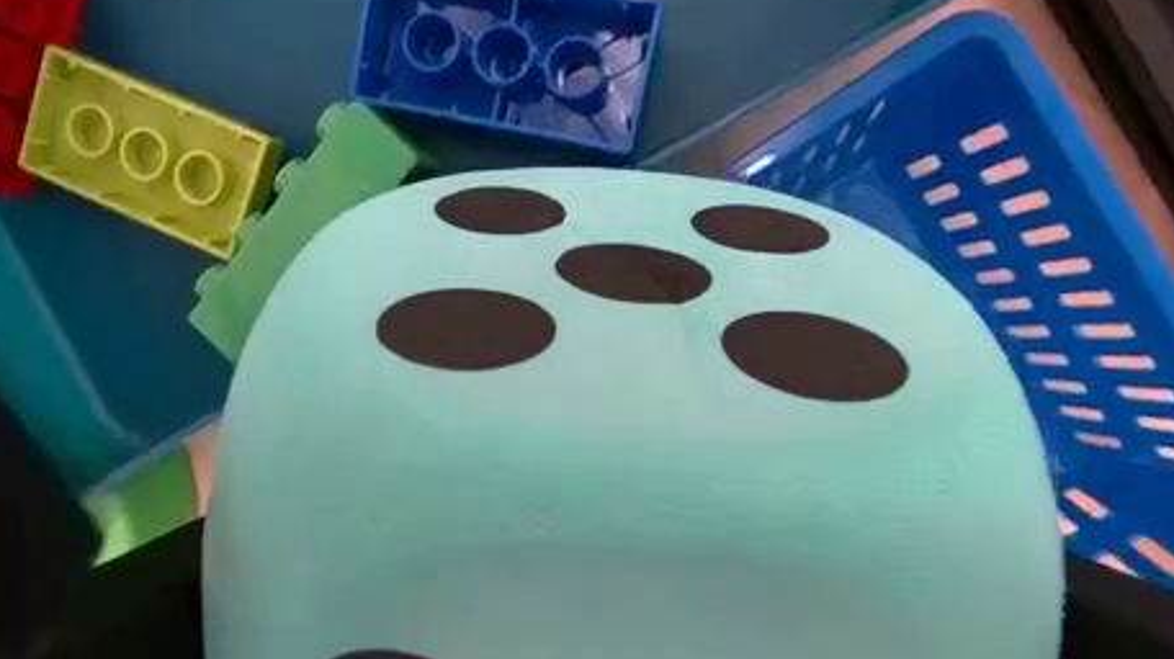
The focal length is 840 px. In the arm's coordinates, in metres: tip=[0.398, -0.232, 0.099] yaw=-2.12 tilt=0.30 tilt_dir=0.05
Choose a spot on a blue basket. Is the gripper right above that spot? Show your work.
Blue basket: pixel (946, 153)
Spot straight below the gripper: (602, 528)
Error right in the image ≈ 0.063 m
Error up in the image ≈ 0.058 m
Image right, in the arm's axes = (cos(yaw), sin(yaw)) = (cos(-2.12), sin(-2.12)) = (-0.522, -0.853)
Image up, in the arm's axes = (-sin(yaw), cos(yaw)) = (0.853, -0.522)
Move = error right · image right + error up · image up = 0.063 · (-0.522, -0.853) + 0.058 · (0.853, -0.522) = (0.017, -0.084) m
Target = tip + move = (0.398, -0.232) + (0.017, -0.084) = (0.415, -0.316) m
Length of the move = √(0.017² + (-0.084)²) = 0.086 m
Lined up (within 0.02 m)? 0.086 ≥ 0.02, so no
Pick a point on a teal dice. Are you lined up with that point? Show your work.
Teal dice: pixel (637, 547)
Spot straight below the gripper: (602, 528)
Error right in the image ≈ 0.006 m
Error up in the image ≈ 0.009 m (measured parallel to the ground, though from here the point appears below the landing spot)
Image right, in the arm's axes = (cos(yaw), sin(yaw)) = (cos(-2.12), sin(-2.12)) = (-0.522, -0.853)
Image up, in the arm's axes = (-sin(yaw), cos(yaw)) = (0.853, -0.522)
Move = error right · image right + error up · image up = 0.006 · (-0.522, -0.853) + 0.009 · (0.853, -0.522) = (0.005, -0.010) m
Target = tip + move = (0.398, -0.232) + (0.005, -0.010) = (0.403, -0.242) m
Length of the move = √(0.005² + (-0.010)²) = 0.011 m
Lined up (within 0.02 m)? 0.011 < 0.02, so yes
